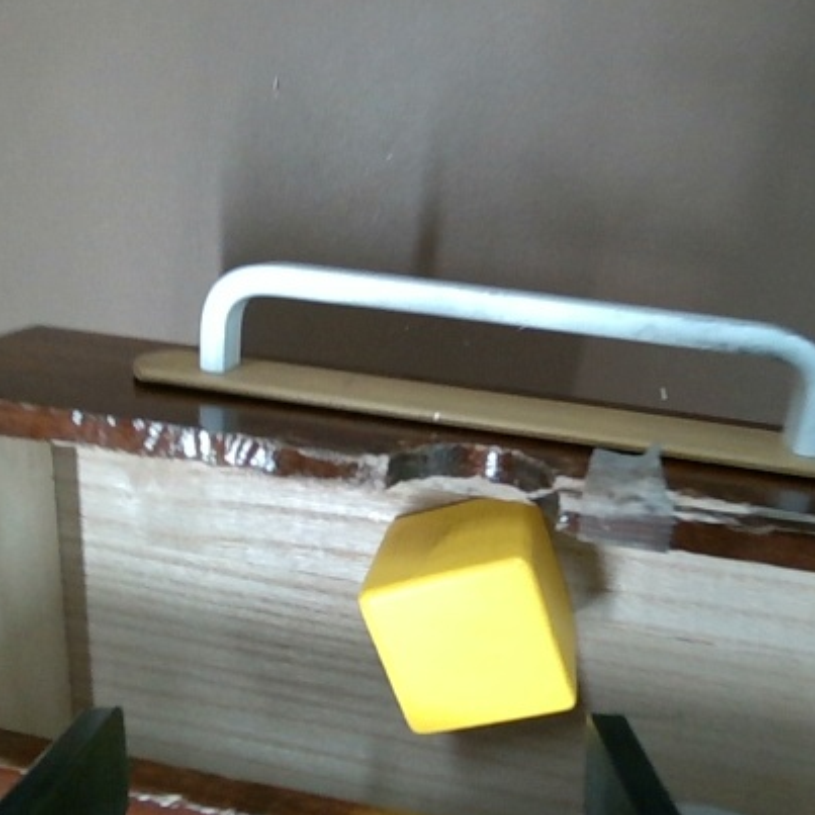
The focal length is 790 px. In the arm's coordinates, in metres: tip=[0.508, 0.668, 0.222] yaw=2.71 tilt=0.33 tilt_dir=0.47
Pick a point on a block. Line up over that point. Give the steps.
Block: at (470, 617)
Going straight down, the gripper lands at: (416, 588)
Error right in the picture ≈ 0.015 m
Error up in the picture ≈ -0.007 m
Picture right, in the arm's axes = (cos(yaw), sin(yaw)) = (cos(2.71), sin(2.71)) = (-0.908, 0.418)
Picture up, in the arm's axes = (-sin(yaw), cos(yaw)) = (-0.418, -0.908)
Move = error right · picture right + error up · picture up = 0.015 · (-0.908, 0.418) + (-0.007) · (-0.418, -0.908) = (-0.011, 0.013) m
Goal = tip + move = (0.508, 0.668) + (-0.011, 0.013) = (0.497, 0.681) m
Distance to move = √((-0.011)² + 0.013²) = 0.017 m
Lined up to begin with (within 0.02 m)? 0.017 < 0.02, so yes
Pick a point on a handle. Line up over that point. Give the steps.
Handle: at (512, 314)
Going straight down, the gripper lands at: (416, 588)
Error right in the picture ≈ 0.022 m
Error up in the picture ≈ 0.072 m
Picture right, in the arm's axes = (cos(yaw), sin(yaw)) = (cos(2.71), sin(2.71)) = (-0.908, 0.418)
Picture up, in the arm's axes = (-sin(yaw), cos(yaw)) = (-0.418, -0.908)
Move = error right · picture right + error up · picture up = 0.022 · (-0.908, 0.418) + 0.072 · (-0.418, -0.908) = (-0.050, -0.056) m
Goal = tip + move = (0.508, 0.668) + (-0.050, -0.056) = (0.458, 0.612) m
Distance to move = √((-0.050)² + (-0.056)²) = 0.075 m
Lined up to begin with (within 0.02 m)? 0.075 ≥ 0.02, so no
